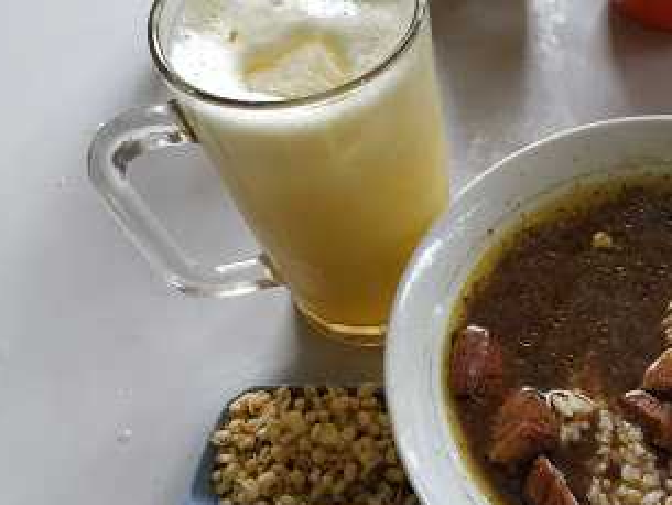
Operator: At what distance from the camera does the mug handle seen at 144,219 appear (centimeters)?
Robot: 50.0 cm
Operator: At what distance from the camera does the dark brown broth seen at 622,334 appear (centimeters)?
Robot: 49.9 cm
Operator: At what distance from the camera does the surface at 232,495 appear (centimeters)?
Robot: 49.3 cm
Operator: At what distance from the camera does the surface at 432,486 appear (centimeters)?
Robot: 45.2 cm
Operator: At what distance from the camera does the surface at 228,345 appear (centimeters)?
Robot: 54.4 cm
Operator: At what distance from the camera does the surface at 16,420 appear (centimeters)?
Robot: 53.3 cm
